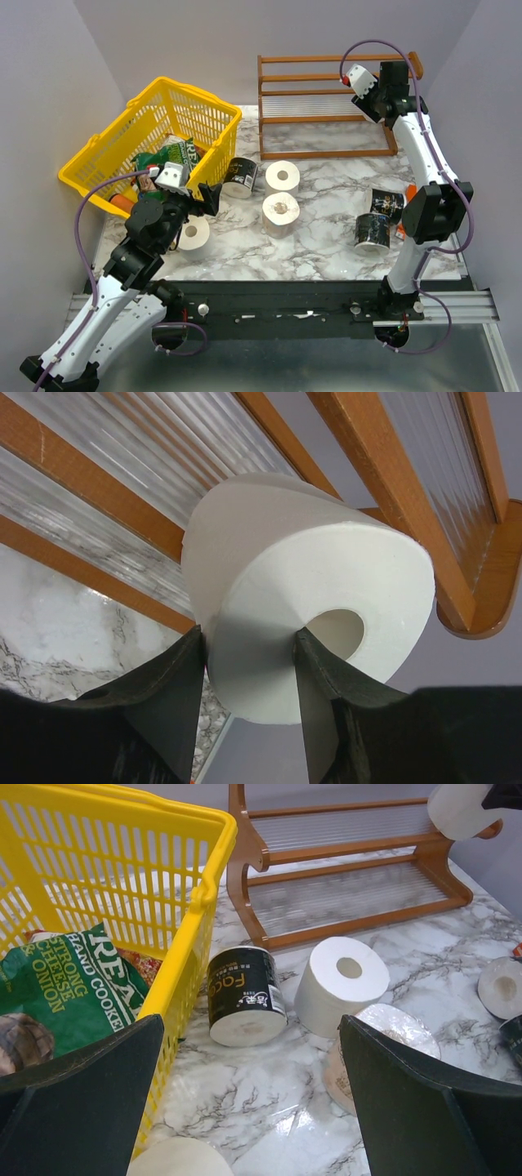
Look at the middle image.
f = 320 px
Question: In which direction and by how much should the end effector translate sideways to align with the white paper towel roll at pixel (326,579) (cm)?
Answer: Right 3.1 centimeters.

